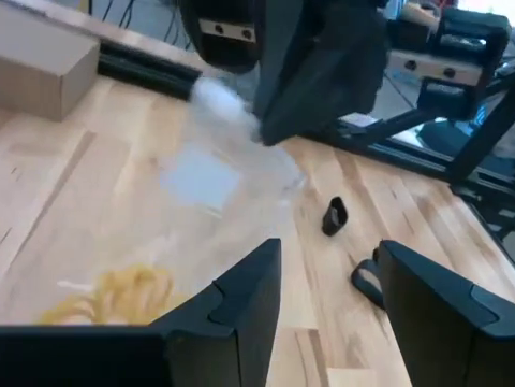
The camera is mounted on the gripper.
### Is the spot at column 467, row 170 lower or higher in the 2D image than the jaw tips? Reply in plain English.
In the 2D image, the spot at column 467, row 170 appears higher than the jaw tips.

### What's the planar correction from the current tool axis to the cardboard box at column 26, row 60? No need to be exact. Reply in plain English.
It needs 25 centimetres left and 6 centimetres up.

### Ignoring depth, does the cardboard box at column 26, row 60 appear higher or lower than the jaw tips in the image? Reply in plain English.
The cardboard box at column 26, row 60 is higher in the image.

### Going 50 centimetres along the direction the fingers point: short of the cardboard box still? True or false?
False

